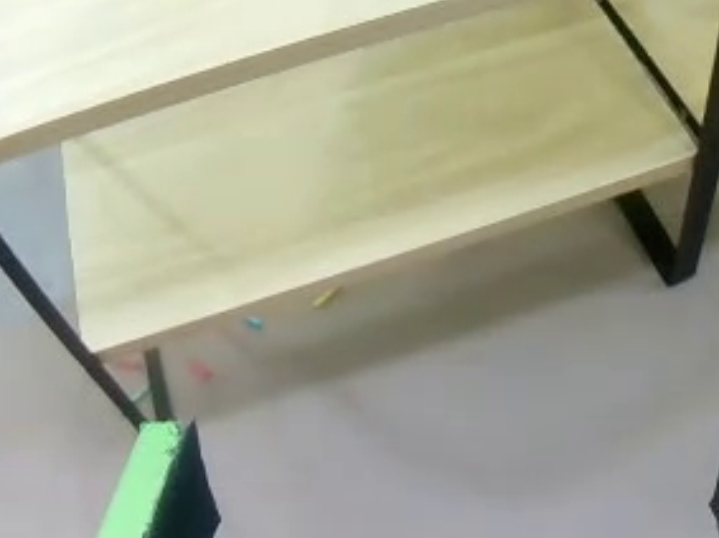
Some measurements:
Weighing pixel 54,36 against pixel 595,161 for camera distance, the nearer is pixel 54,36.
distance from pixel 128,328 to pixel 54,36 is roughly 189 mm
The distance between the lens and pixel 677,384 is 642 mm.
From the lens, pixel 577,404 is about 647 mm away.
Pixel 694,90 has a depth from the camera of 577 mm.
